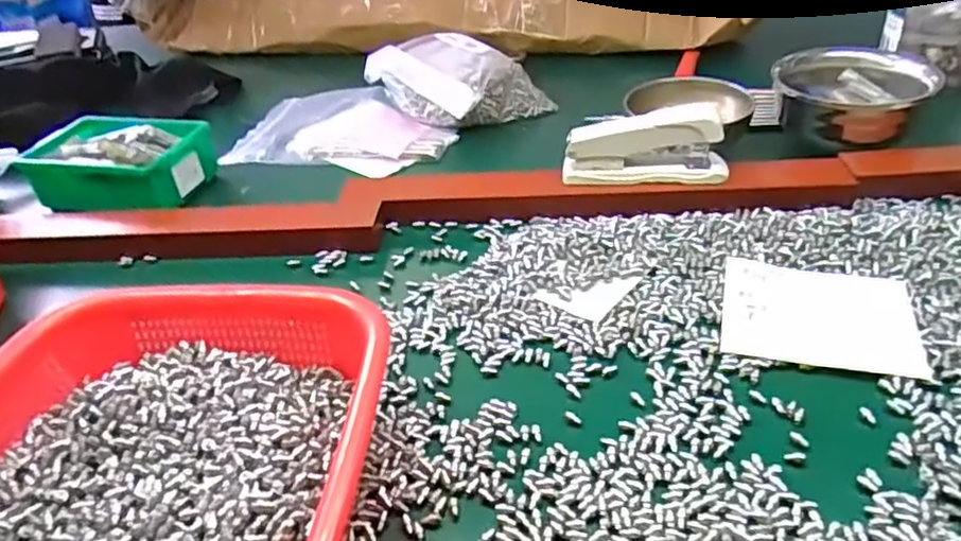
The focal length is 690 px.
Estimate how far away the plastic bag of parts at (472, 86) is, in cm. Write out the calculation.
Edge pixels: (364, 80), (531, 80)
Physical size ≈ 17.8 cm
Size in the image = 531 - 364 = 167 px
Distance = focal length · physical size / size in the image = 690 · 17.8 / 167 = 73.5 cm
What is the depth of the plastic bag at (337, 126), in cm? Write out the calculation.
Edge pixels: (218, 161), (458, 134)
Physical size ≈ 25.2 cm
Size in the image = √((458 - 218)² + (161 - 134)²) = 242 px
Distance = focal length · physical size / size in the image = 690 · 25.2 / 242 = 71.9 cm
